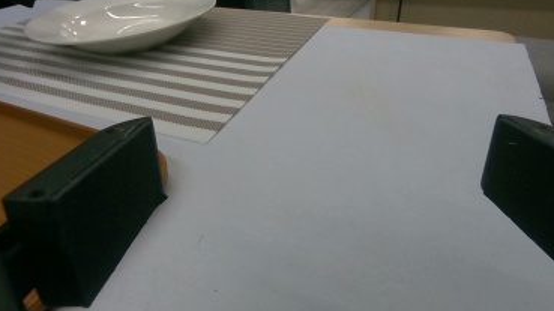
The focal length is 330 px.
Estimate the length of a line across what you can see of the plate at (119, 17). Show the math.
Physical span ≈ 19.1 cm
Edge pixels: (26, 34), (208, 11)
Span in the image = √((208 − 26)² + (34 − 11)²) = 183 px
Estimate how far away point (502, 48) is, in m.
0.345
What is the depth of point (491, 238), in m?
0.158
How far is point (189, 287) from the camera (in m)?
0.146
